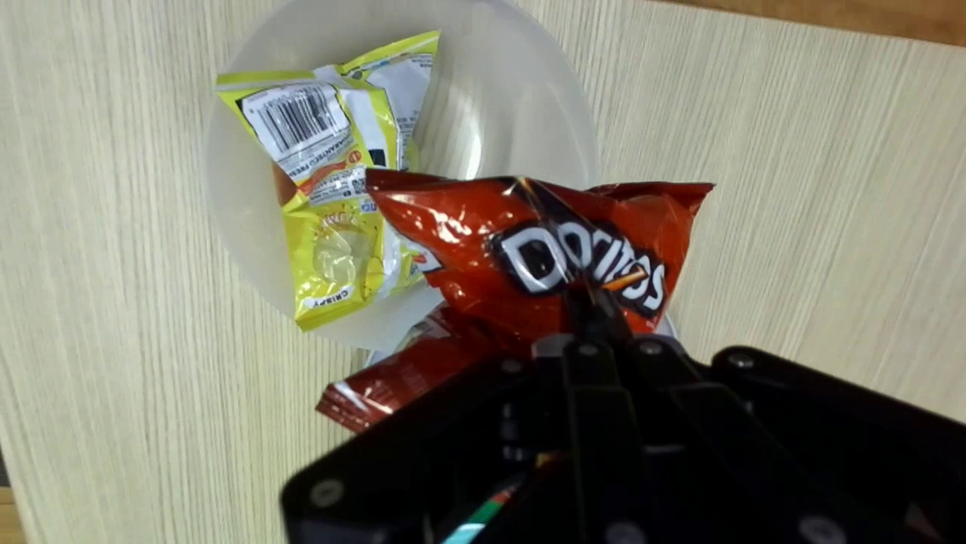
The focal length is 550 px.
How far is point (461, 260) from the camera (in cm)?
17.0
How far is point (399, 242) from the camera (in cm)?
32.1
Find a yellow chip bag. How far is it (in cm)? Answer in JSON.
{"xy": [330, 115], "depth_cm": 28.0}
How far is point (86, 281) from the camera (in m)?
0.36
